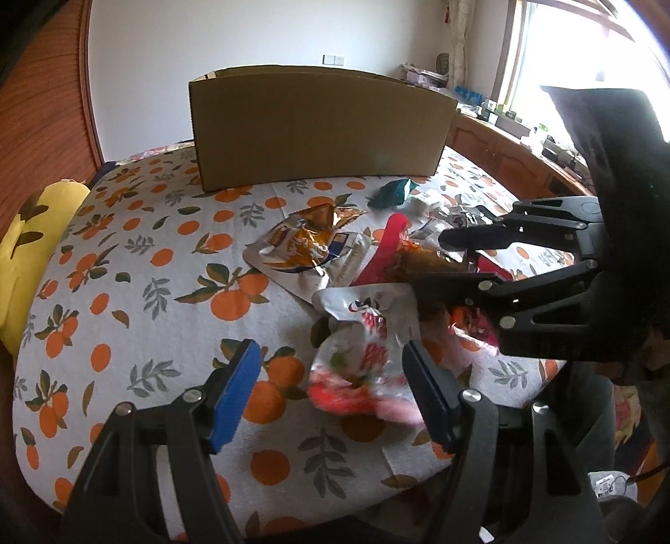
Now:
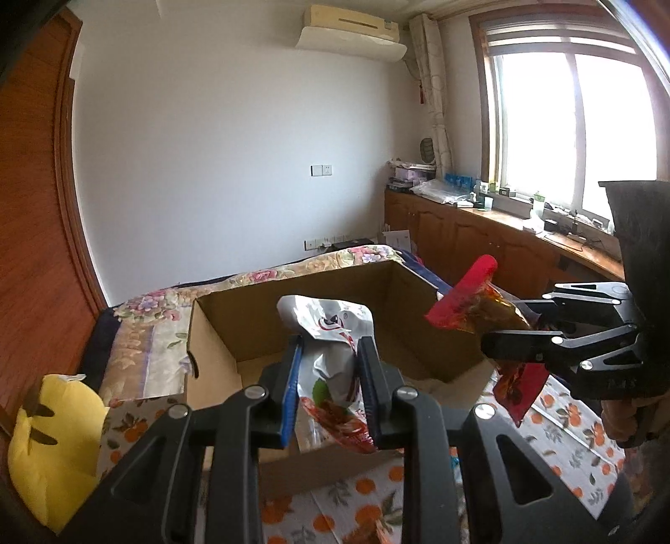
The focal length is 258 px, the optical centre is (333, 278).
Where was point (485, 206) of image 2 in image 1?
[489, 121]
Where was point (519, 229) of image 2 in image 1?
[516, 143]
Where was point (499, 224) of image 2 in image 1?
[498, 135]
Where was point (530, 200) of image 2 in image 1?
[534, 128]
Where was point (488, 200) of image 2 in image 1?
[493, 116]
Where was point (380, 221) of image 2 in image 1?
hidden
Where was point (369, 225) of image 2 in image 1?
hidden
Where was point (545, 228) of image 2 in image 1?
[543, 154]
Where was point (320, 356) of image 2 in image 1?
moved
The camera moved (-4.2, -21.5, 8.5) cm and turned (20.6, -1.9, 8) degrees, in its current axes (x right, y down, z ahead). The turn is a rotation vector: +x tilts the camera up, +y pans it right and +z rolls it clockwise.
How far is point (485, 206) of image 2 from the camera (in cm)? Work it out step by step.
In image 1: (489, 121)
Lens distortion: too large to triangulate
Depth ≈ 148.1 cm
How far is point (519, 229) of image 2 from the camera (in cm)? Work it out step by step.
In image 1: (516, 143)
Lens distortion: too large to triangulate
Depth ≈ 109.6 cm
